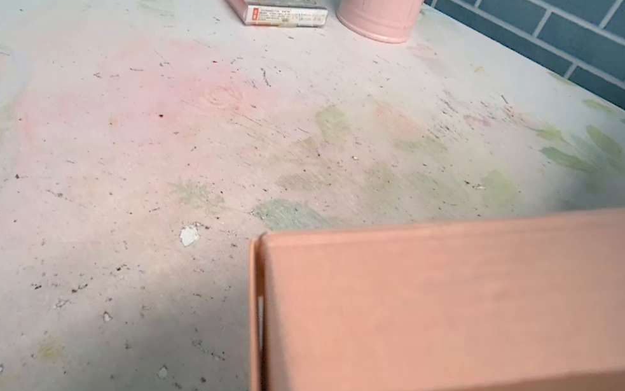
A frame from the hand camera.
Between the point at x=269, y=144 and the point at x=554, y=354, the one that comes first in depth is the point at x=554, y=354.
The real-world distance between the point at x=535, y=274 and the point at x=269, y=144 is approximately 9 inches.
The distance from the camera to the point at x=154, y=98 is 12 inches.
The point at x=518, y=367 is at a depth of 3 inches.
From the viewpoint of this photo, the point at x=619, y=333 is 3 inches away.
In camera coordinates, the point at x=436, y=349 has a depth of 3 inches.
In camera coordinates, the point at x=535, y=274 has a depth of 3 inches.
